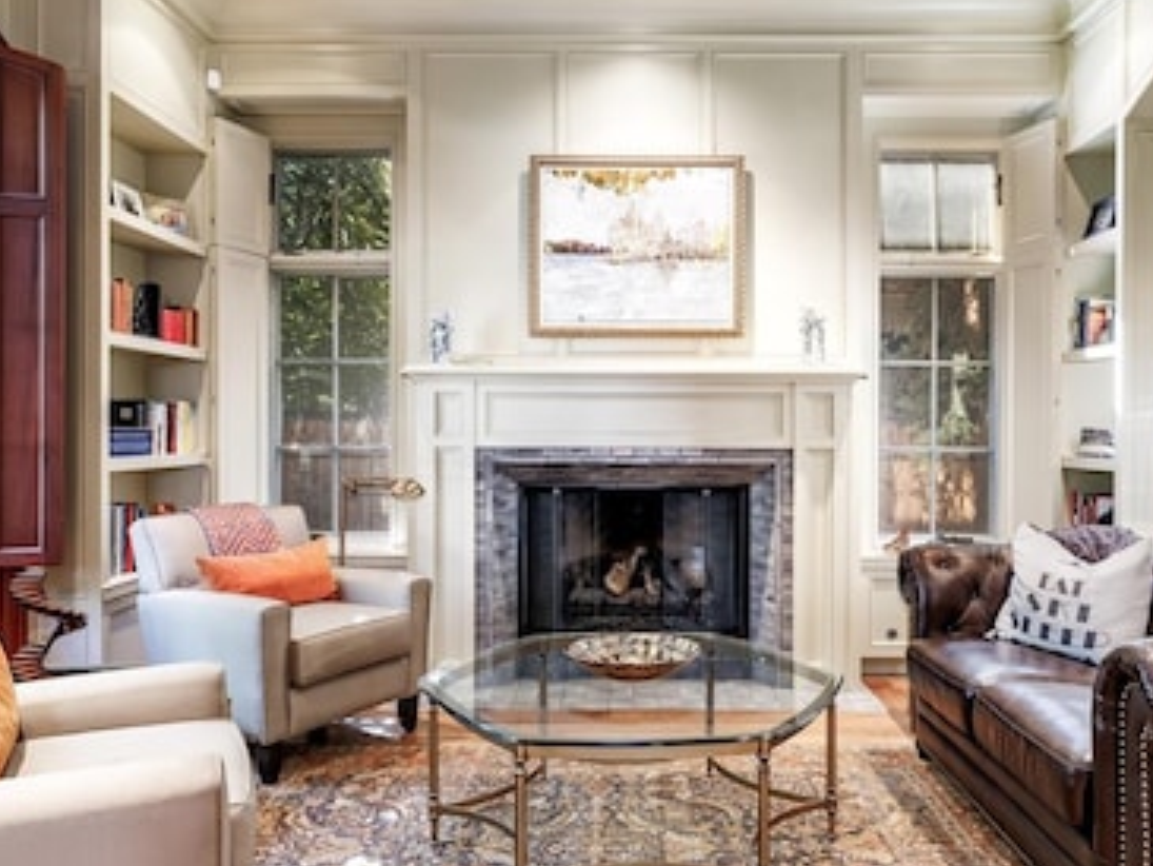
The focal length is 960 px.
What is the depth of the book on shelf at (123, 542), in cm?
400.8
